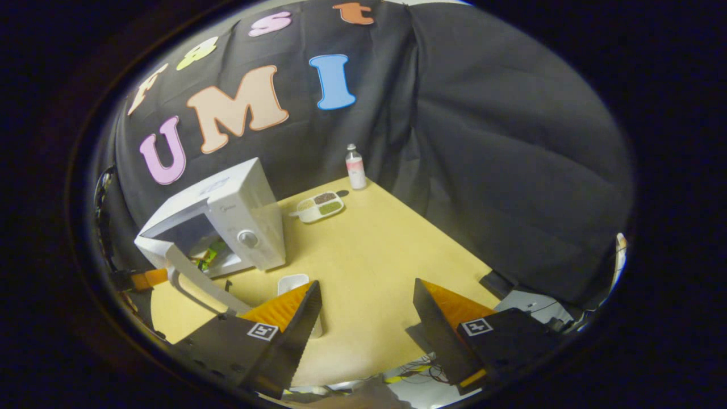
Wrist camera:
- Does pixel (497, 220) sit beyond the 0.4 meters mark from the camera?
- yes
- I want to know how far pixel (303, 119) is from the camera. Measure in metres.
- 0.591 meters
- Tell me how far it is between pixel (264, 258) and pixel (497, 220). Measure in metres.
- 0.852 meters
- What's the 3D distance pixel (230, 253) to pixel (339, 277) in metres?
- 0.335 meters
- Pixel (264, 258) and pixel (291, 247): which one is nearer to the camera?
- pixel (264, 258)
- Please report the distance between the lens and pixel (339, 277). Measure in metres.
- 0.366 meters
- What distance separates pixel (303, 119) from pixel (291, 247) in metres?
- 0.529 meters
- Pixel (212, 221) closer than 0.6 meters to the lens?
- yes
